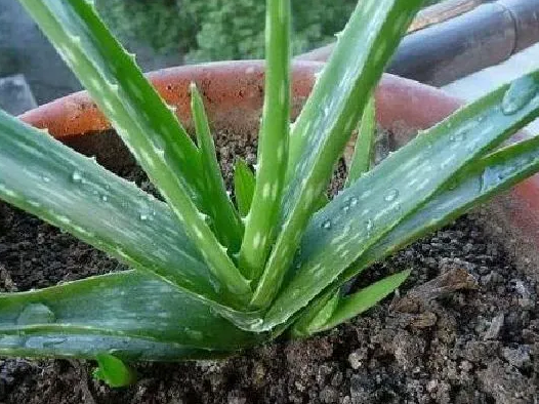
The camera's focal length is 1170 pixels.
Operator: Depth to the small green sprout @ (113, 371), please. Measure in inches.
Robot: 22.5
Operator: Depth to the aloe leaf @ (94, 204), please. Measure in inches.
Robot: 20.3
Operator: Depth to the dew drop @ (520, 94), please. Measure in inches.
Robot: 19.1
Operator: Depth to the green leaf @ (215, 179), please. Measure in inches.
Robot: 21.7
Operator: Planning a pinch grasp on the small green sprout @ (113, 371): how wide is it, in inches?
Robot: 0.5
